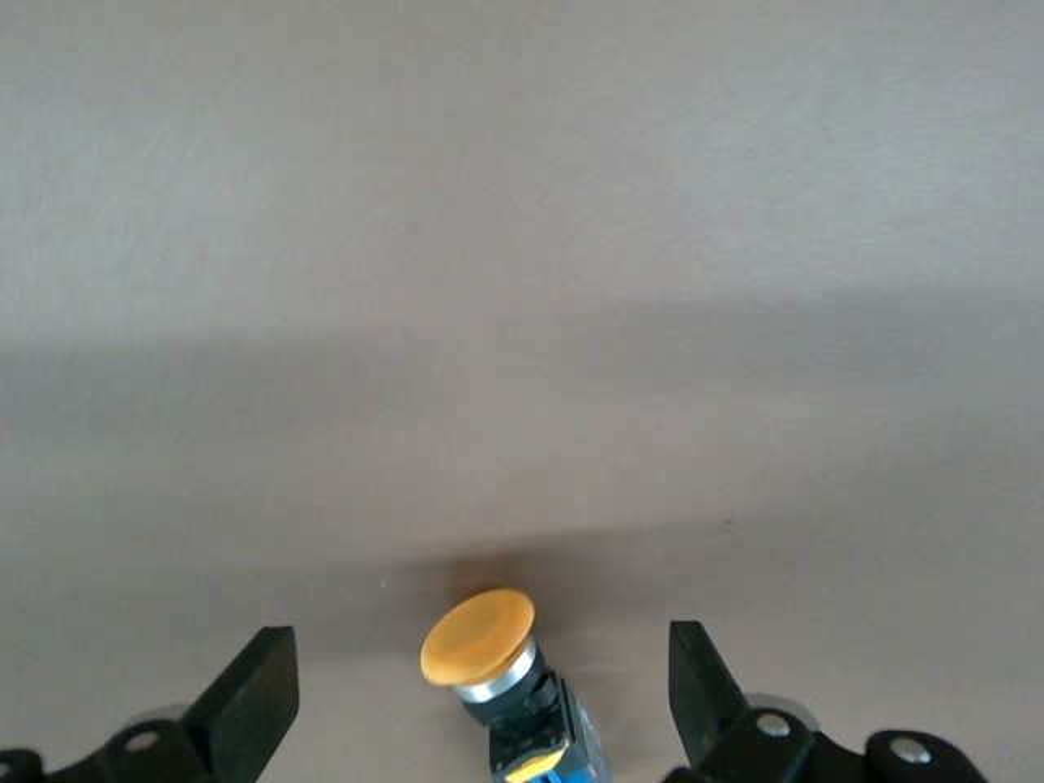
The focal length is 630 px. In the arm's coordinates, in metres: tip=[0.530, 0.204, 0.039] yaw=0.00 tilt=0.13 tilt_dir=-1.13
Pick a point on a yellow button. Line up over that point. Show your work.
Yellow button: pixel (480, 638)
Going straight down, the gripper lands at: (488, 554)
Error right in the picture ≈ -0.003 m
Error up in the picture ≈ -0.017 m
Picture right, in the arm's axes = (cos(yaw), sin(yaw)) = (cos(0.00), sin(0.00)) = (1.000, 0.000)
Picture up, in the arm's axes = (-sin(yaw), cos(yaw)) = (0.000, 1.000)
Move = error right × picture right + error up × picture up = -0.003 × (1.000, 0.000) + (-0.017) × (0.000, 1.000) = (-0.003, -0.017) m
New position = tip + move = (0.530, 0.204) + (-0.003, -0.017) = (0.527, 0.187) m
Distance to move = √((-0.003)² + (-0.017)²) = 0.017 m
Already lined up (within 0.02 m)? 0.017 < 0.02, so yes
